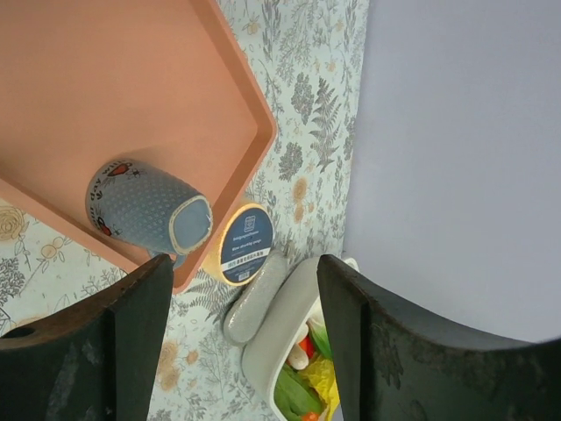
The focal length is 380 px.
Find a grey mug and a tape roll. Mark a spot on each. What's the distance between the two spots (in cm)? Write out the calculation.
Grey mug: at (147, 215), depth ≈ 26.6 cm
Tape roll: at (244, 246), depth ≈ 45.5 cm
Difference in the image plane ≈ 7.6 cm
Depth difference = 45.5 − 26.6 = 18.9 cm
Straight-line distance = √(difference in the image plane² + depth difference²) = √(7.6² + 18.9²) = 20.4 cm
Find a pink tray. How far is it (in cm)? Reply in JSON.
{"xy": [46, 88], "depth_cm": 26.3}
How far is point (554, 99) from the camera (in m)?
0.50
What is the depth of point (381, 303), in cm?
9.2
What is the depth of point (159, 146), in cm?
35.0
